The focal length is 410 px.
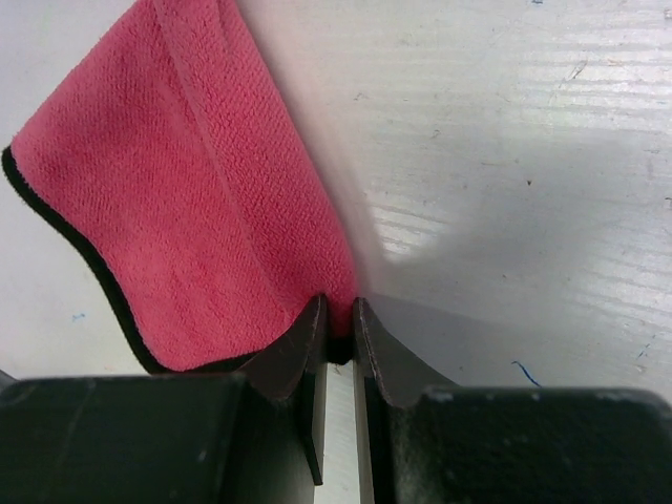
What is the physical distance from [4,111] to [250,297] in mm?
212

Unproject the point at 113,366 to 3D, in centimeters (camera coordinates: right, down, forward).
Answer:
(-14.1, 6.6, 25.0)

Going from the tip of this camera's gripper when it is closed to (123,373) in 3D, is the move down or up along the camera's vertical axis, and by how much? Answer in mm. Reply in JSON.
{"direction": "down", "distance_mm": 51}

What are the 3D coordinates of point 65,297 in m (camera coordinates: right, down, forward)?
(-0.176, 0.025, 0.258)

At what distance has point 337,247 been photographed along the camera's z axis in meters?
0.15

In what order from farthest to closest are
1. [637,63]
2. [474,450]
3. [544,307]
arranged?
[544,307] > [637,63] > [474,450]

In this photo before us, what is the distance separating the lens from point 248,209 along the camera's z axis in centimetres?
14.9

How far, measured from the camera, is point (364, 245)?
15.2 centimetres

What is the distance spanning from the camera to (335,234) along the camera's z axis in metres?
0.15

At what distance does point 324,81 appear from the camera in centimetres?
14.5

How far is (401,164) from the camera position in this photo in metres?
0.14

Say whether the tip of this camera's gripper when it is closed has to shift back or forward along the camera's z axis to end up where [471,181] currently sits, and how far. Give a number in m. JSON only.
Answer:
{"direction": "back", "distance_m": 0.020}

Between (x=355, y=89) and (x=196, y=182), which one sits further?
(x=196, y=182)

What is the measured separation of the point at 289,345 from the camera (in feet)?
0.32

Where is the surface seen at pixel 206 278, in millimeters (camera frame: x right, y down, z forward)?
(-58, 8, 172)

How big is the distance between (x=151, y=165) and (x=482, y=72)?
12.8 cm

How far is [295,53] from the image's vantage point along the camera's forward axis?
148 millimetres

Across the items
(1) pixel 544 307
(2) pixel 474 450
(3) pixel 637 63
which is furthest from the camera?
(1) pixel 544 307

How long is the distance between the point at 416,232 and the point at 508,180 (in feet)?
0.11

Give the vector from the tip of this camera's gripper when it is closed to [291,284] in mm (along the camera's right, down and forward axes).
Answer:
(-18, -9, 3)

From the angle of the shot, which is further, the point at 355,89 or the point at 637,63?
the point at 355,89

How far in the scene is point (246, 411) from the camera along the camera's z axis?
0.134 feet

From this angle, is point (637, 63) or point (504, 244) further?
point (504, 244)

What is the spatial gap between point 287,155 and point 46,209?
11.9 cm

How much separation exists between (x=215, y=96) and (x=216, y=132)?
0.01 metres

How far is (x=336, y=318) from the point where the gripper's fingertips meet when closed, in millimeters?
4

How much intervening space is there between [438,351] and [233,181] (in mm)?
95
